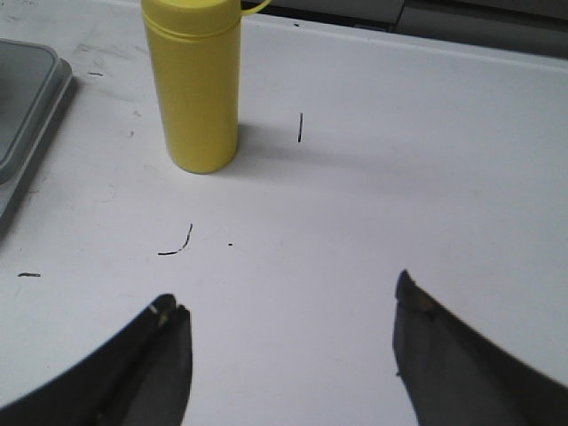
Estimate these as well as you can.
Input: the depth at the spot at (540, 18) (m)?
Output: About 0.501 metres.
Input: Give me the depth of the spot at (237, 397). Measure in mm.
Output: About 296 millimetres.
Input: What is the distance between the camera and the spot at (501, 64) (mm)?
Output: About 519 millimetres.
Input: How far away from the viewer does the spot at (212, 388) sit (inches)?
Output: About 11.7 inches.
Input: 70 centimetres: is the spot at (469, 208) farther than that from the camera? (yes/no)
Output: No.
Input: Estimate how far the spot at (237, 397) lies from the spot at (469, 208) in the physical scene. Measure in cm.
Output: About 26.0 centimetres.
